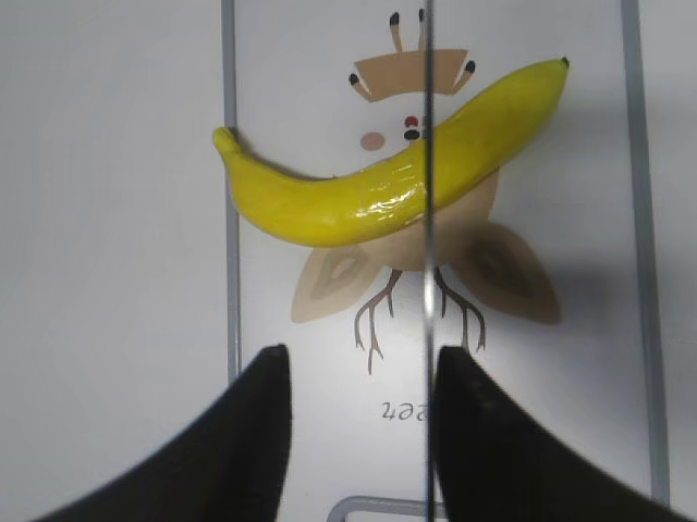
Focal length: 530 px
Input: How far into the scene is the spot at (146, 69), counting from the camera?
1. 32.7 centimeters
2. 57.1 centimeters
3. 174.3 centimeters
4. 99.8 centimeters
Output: 1.
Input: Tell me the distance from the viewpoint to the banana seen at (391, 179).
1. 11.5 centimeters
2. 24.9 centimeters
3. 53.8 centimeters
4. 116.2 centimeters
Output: 2.
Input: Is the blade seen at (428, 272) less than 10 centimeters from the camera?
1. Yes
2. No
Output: 2.
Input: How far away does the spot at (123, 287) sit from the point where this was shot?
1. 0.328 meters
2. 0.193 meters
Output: 1.
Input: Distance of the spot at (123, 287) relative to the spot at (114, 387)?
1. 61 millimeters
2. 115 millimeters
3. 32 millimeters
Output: 1.
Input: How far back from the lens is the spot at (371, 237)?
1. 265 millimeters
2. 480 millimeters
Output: 1.
